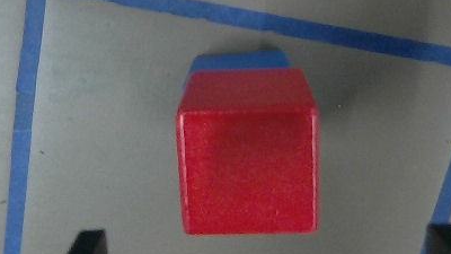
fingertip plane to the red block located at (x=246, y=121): 0.024m.
